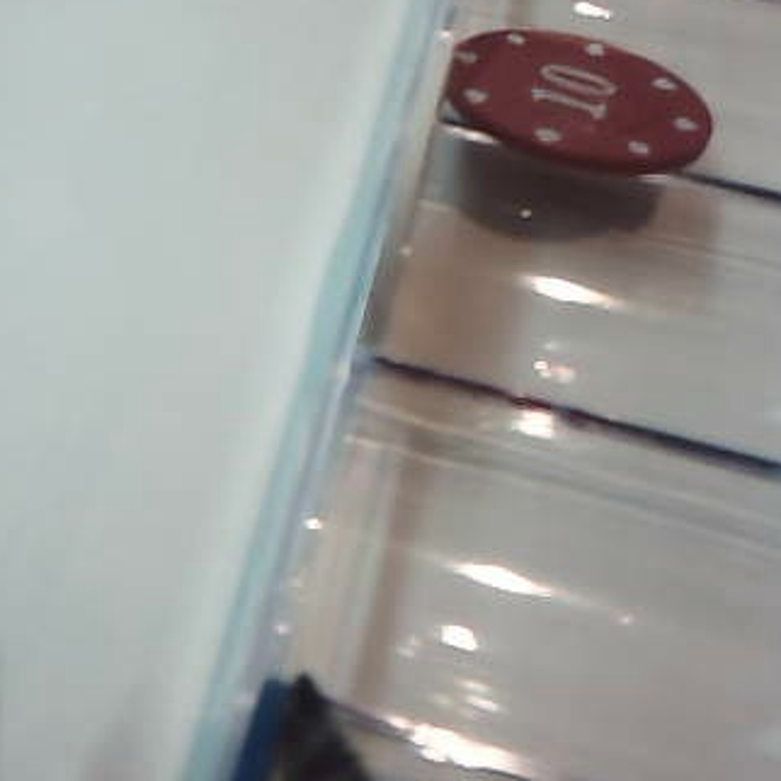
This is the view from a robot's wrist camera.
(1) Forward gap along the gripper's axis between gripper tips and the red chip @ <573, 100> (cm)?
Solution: 9
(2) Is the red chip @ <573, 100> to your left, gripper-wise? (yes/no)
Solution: No.
